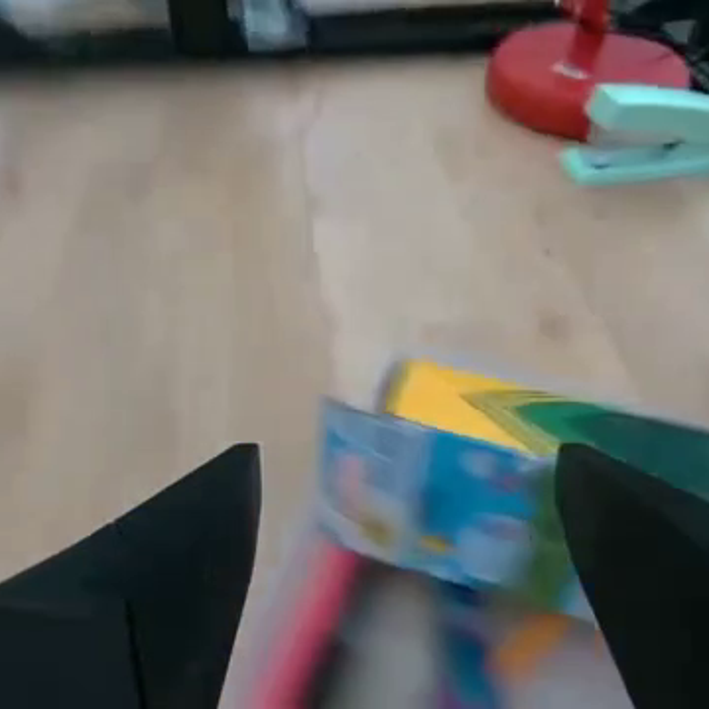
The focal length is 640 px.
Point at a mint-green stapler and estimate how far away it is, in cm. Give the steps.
Position in the image: (668, 130)
Edges: (660, 89), (660, 178)
Apparent size = 178 - 89 = 89 px
Real size ≈ 5.5 cm
Depth = focal length * real size / apparent size = 640 * 5.5 / 89 = 39.6 cm
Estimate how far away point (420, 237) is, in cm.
37.2
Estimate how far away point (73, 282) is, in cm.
34.3
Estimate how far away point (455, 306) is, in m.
0.334
